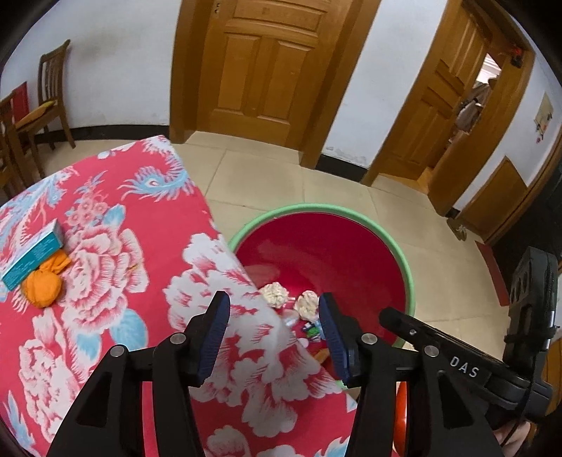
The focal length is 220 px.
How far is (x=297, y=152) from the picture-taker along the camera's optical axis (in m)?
1.468

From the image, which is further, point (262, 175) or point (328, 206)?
point (262, 175)

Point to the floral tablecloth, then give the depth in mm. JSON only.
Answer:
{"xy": [105, 267], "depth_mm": 154}

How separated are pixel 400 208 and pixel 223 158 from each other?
1274mm

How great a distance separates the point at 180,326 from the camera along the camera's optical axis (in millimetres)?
147

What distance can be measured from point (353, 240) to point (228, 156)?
1138mm

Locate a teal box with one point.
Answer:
[33, 254]

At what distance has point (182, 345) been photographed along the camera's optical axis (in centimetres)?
7.0

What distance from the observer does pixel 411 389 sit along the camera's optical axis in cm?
5.6

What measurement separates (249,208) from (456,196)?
1.773 metres

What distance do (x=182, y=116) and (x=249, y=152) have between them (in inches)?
20.06

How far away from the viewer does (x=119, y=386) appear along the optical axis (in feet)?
0.146

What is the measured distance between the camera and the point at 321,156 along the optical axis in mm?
1295

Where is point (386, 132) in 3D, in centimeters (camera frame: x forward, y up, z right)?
(110.4, 67.6, 68.5)

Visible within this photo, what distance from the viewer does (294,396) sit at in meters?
0.134

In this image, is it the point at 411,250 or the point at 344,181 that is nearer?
the point at 411,250

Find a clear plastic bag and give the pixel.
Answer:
(290, 316)

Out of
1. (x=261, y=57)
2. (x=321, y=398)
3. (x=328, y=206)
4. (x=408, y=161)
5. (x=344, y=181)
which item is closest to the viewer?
(x=321, y=398)

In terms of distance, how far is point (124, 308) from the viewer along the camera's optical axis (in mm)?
140

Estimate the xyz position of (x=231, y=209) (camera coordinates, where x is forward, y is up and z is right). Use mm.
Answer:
(996, 145, -211)
